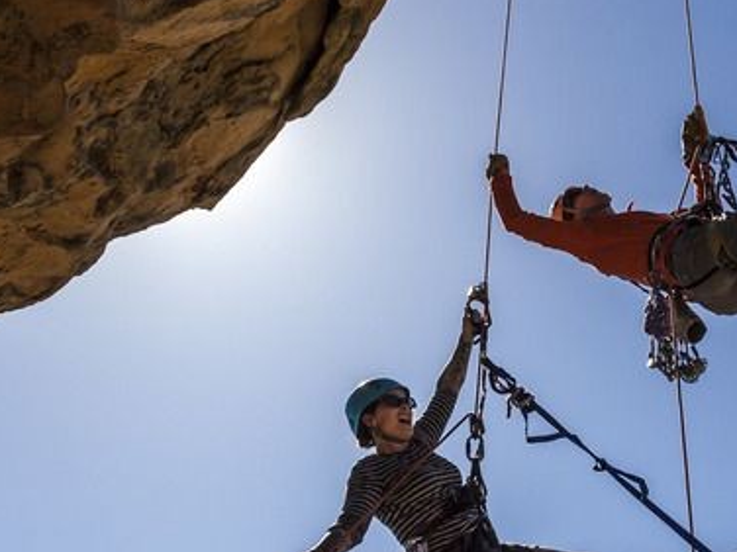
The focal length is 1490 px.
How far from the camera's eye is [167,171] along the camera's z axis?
628cm

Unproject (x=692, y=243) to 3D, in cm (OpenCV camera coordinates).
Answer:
(142, -14, 650)

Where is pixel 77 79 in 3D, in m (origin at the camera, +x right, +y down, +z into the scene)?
(-1.05, -0.71, 5.42)

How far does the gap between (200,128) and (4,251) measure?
97cm

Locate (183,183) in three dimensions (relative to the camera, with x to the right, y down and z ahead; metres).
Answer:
(-0.79, -0.40, 6.44)

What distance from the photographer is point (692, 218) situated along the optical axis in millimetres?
6586

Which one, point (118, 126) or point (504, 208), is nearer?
point (118, 126)

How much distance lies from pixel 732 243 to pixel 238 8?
2.42 metres

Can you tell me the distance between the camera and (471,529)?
657 cm

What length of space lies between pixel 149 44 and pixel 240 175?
1.40 meters

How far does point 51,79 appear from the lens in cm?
469

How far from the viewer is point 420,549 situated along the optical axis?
6559 millimetres

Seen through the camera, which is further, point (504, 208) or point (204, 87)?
point (504, 208)

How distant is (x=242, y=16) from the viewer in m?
5.20

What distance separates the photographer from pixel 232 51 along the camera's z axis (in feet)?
19.7

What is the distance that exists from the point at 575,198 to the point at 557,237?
0.75 ft

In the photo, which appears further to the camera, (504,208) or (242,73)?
(504,208)

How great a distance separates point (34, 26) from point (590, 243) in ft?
10.5

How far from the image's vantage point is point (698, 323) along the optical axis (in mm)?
6957

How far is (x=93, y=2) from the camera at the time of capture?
15.1 feet

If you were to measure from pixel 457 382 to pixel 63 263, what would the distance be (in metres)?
1.85
